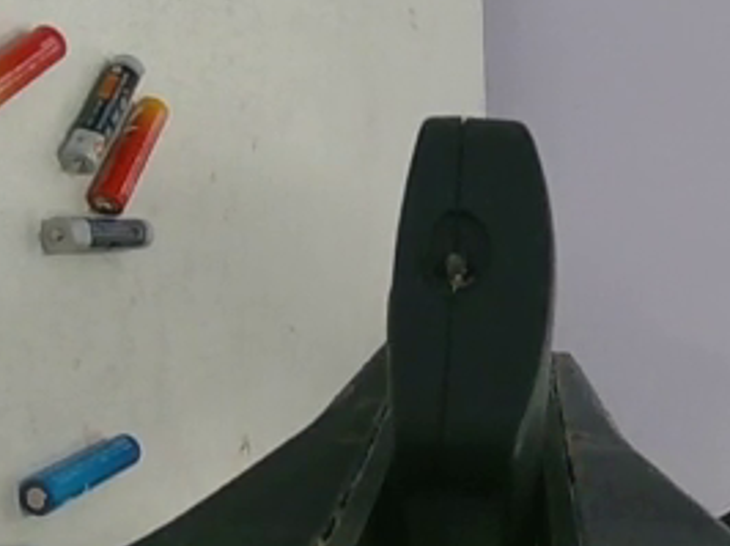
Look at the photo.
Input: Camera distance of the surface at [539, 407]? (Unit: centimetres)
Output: 9.2 centimetres
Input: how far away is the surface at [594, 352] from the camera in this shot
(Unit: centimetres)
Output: 82.2 centimetres
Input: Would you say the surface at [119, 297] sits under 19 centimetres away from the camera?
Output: no
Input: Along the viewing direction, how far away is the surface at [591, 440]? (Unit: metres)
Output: 0.104 metres
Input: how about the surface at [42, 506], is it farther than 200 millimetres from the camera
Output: yes
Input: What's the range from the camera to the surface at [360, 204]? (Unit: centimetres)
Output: 54.6 centimetres
